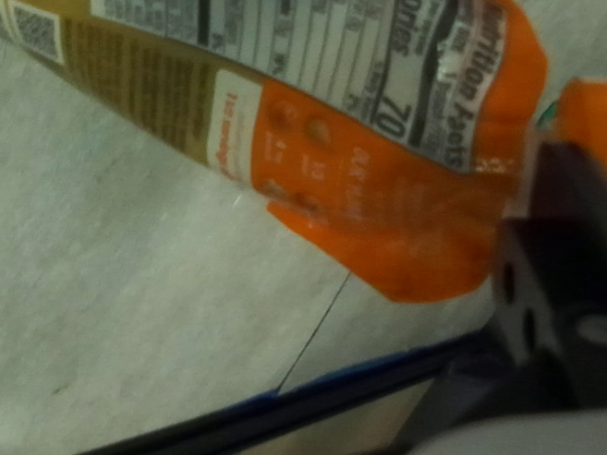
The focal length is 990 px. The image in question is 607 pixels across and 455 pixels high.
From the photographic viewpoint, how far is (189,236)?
1.410ft

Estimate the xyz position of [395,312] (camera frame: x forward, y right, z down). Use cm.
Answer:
(68.6, 6.2, 5.8)

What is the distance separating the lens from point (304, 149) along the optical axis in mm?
175

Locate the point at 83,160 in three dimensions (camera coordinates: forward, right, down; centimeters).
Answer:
(34.5, -7.8, -2.4)

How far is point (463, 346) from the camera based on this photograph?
2.699ft

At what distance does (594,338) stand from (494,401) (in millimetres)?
14

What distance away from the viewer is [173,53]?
0.599 feet

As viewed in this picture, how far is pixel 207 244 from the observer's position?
0.443 metres

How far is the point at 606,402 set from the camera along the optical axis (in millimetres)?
107

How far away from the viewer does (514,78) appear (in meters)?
0.156

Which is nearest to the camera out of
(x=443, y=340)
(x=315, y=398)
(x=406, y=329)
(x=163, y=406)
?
(x=163, y=406)

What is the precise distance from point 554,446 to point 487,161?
0.083m

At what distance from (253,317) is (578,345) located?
0.414 m

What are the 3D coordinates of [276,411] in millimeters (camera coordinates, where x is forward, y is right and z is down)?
(611, -17, 112)

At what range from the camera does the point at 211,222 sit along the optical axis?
43.7 cm

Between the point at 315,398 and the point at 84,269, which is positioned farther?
the point at 315,398

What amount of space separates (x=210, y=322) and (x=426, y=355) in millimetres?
315

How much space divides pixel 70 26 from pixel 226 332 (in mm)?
337

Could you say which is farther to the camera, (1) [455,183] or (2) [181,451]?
(2) [181,451]

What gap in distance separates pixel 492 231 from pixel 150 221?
0.252 metres

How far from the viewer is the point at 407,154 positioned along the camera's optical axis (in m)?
0.165

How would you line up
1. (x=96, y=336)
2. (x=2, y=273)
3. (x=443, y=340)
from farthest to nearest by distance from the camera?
(x=443, y=340) > (x=96, y=336) > (x=2, y=273)

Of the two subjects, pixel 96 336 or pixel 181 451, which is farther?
pixel 181 451
